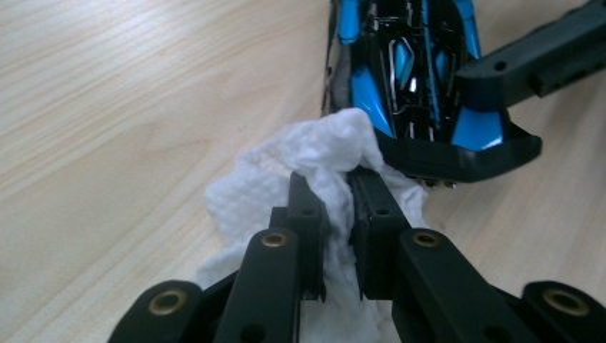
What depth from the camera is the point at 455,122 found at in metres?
0.108

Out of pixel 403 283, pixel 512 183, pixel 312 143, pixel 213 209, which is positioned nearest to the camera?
pixel 403 283

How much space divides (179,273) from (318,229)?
0.193 feet

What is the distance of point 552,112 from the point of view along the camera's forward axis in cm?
15.1

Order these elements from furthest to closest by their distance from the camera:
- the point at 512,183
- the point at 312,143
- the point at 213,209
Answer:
1. the point at 512,183
2. the point at 213,209
3. the point at 312,143

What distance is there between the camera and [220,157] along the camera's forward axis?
122 mm

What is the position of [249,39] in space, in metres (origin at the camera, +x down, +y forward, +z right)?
(-0.065, 0.152, -0.027)

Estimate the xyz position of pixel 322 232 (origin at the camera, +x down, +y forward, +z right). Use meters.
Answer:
(0.015, 0.075, 0.005)

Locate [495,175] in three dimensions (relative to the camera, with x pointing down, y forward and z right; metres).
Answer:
(0.001, 0.093, 0.058)

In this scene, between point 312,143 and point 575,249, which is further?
point 575,249

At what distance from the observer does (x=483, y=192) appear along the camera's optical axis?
127 mm

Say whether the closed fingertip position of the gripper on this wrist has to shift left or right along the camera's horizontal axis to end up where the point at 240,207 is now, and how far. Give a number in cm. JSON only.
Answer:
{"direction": "left", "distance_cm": 2.9}

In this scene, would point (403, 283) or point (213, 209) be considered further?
point (213, 209)

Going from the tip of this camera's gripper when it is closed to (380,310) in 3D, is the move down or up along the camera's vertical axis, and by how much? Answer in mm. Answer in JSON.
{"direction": "down", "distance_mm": 32}

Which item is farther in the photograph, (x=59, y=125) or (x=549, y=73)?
(x=59, y=125)

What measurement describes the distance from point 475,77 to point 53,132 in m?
0.153

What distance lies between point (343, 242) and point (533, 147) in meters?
0.068

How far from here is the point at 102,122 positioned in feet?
0.404

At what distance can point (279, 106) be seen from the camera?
13.6 cm

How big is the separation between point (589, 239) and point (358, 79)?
112 mm

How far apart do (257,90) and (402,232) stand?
96 mm

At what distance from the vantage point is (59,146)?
0.383 feet

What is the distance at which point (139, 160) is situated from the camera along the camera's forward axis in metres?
0.118

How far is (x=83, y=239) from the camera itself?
0.338ft

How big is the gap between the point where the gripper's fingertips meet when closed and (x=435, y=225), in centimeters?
4.3

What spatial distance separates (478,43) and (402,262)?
0.117 meters

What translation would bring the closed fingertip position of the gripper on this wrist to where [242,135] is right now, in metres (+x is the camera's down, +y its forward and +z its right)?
(-0.022, 0.014, -0.035)
